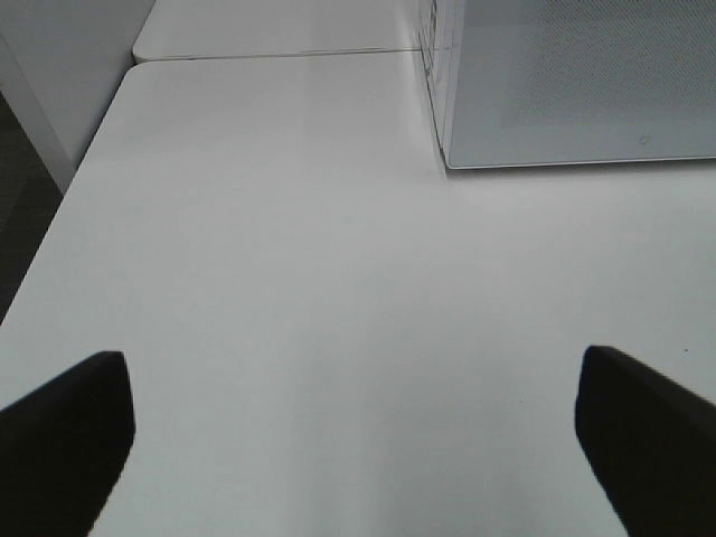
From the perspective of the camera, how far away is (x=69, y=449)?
0.096 m

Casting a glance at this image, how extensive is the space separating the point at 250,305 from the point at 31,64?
23.9cm

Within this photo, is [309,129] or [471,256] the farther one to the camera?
[309,129]

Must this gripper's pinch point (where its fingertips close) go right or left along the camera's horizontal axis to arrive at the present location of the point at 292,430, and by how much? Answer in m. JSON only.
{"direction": "left", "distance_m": 0.033}

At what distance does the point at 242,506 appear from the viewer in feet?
0.887

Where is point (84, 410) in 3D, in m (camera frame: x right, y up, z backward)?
(-0.049, -0.030, -0.100)

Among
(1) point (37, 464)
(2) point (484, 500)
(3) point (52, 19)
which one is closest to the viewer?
(1) point (37, 464)

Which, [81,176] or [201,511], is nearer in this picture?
[201,511]

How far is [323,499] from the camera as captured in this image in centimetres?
27.0

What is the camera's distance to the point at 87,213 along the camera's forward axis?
1.366 feet

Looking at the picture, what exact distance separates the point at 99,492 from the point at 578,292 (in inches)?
11.60

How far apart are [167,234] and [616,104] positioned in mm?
319

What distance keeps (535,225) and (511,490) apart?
174 mm

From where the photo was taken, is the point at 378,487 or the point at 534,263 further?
the point at 534,263

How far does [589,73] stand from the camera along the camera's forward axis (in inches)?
13.66

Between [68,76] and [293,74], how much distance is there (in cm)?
18.8

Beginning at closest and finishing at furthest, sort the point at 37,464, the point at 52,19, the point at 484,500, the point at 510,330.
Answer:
1. the point at 37,464
2. the point at 484,500
3. the point at 510,330
4. the point at 52,19

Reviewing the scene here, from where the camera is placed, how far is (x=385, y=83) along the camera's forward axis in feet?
1.636

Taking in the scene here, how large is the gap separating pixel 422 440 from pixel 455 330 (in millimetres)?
69

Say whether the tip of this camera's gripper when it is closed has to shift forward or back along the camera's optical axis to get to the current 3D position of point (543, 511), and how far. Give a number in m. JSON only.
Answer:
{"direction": "forward", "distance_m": 0.139}

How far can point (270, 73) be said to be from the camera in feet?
1.719

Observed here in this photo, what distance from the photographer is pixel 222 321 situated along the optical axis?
343 millimetres

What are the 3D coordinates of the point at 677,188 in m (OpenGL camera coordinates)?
(0.222, 0.039, -0.385)

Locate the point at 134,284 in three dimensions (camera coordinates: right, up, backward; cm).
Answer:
(-14.6, -2.7, -36.7)

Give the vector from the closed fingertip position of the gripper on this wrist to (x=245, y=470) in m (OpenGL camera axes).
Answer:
(-0.056, -0.083, -0.161)

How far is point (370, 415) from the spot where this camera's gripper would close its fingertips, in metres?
0.185

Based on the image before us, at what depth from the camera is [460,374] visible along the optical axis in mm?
308
